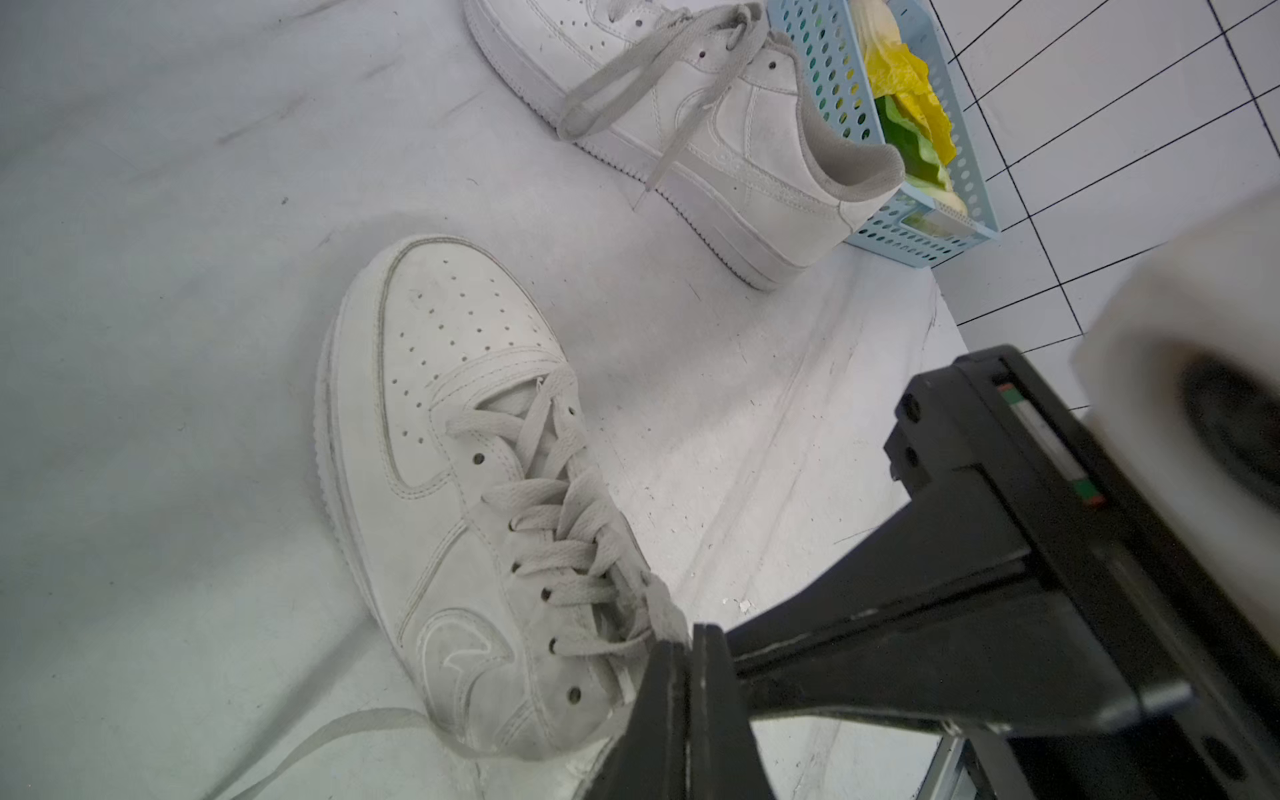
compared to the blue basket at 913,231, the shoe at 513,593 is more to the left in this shot.
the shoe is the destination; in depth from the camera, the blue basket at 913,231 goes closer
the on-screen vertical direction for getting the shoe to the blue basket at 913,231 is up
